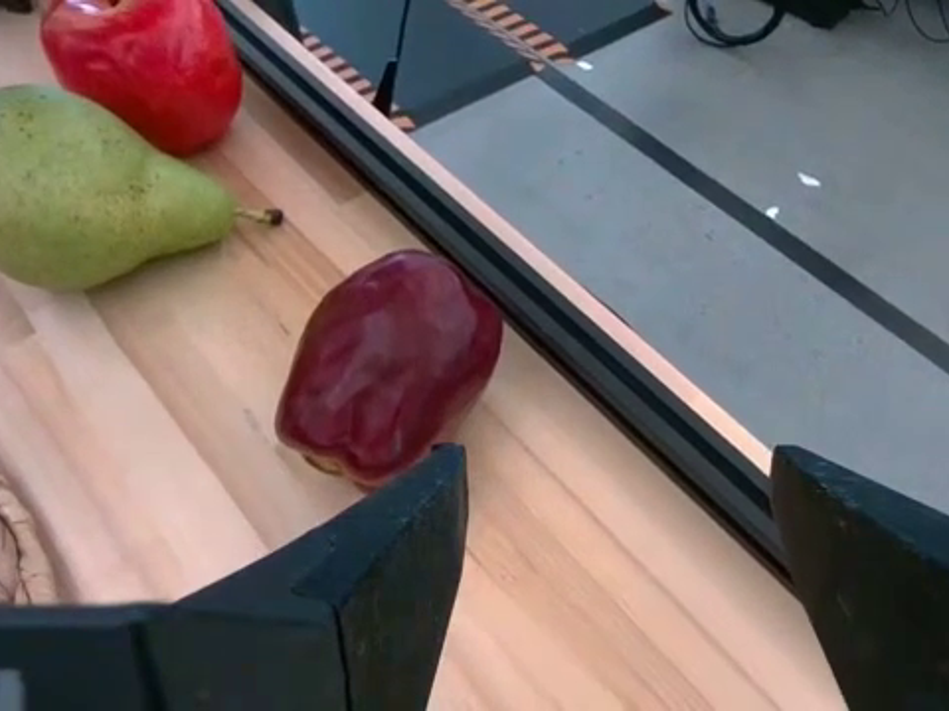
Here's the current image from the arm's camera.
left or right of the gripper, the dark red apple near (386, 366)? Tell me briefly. From what I can see, left.
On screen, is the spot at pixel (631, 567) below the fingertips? Yes.
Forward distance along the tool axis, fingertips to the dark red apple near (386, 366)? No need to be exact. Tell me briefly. Around 10 cm to go.
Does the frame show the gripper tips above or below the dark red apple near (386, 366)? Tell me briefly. The gripper tips appear below the dark red apple near (386, 366) in the frame.
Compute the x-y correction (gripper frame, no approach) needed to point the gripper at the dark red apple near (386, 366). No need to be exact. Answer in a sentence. Go 7 cm to the left and 2 cm down.
